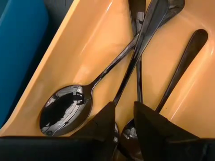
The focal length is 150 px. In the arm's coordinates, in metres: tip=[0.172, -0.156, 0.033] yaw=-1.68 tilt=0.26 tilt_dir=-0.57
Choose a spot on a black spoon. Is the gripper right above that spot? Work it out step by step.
Black spoon: pixel (66, 107)
Spot straight below the gripper: (115, 96)
Error right in the picture ≈ -0.047 m
Error up in the picture ≈ -0.008 m
Picture right, in the arm's axes = (cos(yaw), sin(yaw)) = (cos(-1.68), sin(-1.68)) = (-0.109, -0.994)
Picture up, in the arm's axes = (-sin(yaw), cos(yaw)) = (0.994, -0.109)
Move = error right · picture right + error up · picture up = -0.047 · (-0.109, -0.994) + (-0.008) · (0.994, -0.109) = (-0.003, 0.048) m
Goal = tip + move = (0.172, -0.156) + (-0.003, 0.048) = (0.169, -0.108) m
Length of the move = √((-0.003)² + 0.048²) = 0.048 m
Lined up (within 0.02 m)? 0.048 ≥ 0.02, so no
